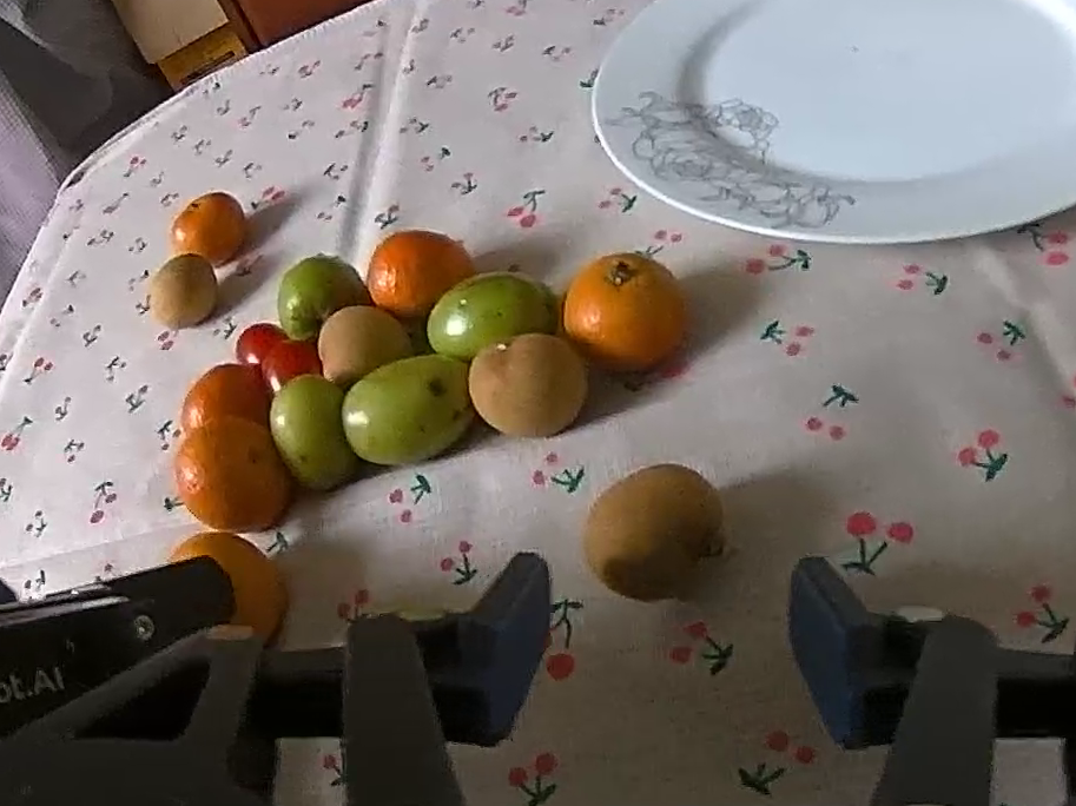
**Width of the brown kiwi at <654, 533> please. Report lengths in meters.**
Close to 0.030m.

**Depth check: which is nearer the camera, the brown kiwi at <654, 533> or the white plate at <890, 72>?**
That would be the brown kiwi.

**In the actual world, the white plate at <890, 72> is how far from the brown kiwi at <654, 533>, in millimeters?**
Just about 193mm.

